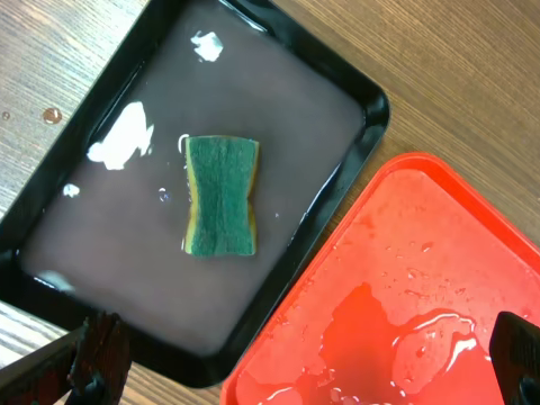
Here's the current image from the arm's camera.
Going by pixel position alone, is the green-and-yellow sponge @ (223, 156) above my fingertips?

Yes.

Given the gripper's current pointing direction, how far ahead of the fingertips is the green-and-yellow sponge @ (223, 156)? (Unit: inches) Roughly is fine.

7 inches from the fingertips.

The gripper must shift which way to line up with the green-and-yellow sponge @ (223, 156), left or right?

Left, I think.

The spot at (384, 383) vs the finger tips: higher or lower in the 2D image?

In the 2D image, the spot at (384, 383) appears lower than the finger tips.

